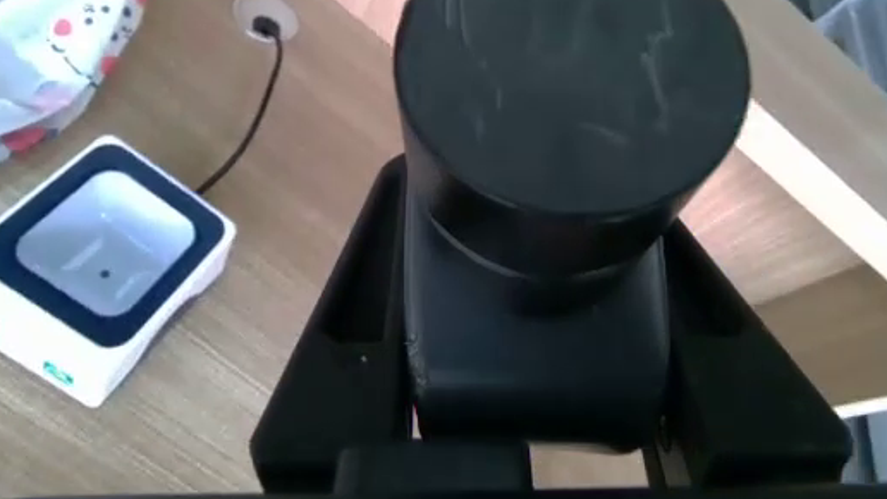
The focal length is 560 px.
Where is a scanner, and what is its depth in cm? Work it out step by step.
Pixel: (90, 260)
Edges: (16, 203), (159, 333)
Apparent size = √((159 - 16)² + (333 - 203)²) = 193 px
Physical size ≈ 10.3 cm
Depth = focal length × physical size / apparent size = 560 × 10.3 / 193 = 29.9 cm
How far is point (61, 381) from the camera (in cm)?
30.3
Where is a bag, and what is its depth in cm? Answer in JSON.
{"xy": [12, 12], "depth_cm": 34.5}
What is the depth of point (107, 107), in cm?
39.2
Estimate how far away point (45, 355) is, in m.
0.294
